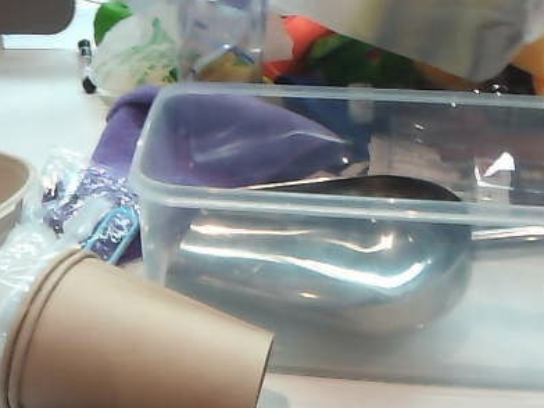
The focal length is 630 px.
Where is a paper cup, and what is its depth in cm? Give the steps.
Pixel: (106, 343)
Edge pixels: (14, 324), (258, 388)
Size in the image = √((258 − 14)² + (388 − 324)²) = 252 px
True size ≈ 9.8 cm
Distance from the camera = focal length × true size / size in the image = 630 × 9.8 / 252 = 24.5 cm
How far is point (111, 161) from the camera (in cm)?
42.1
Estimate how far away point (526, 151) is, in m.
0.39
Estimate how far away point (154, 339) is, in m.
0.25
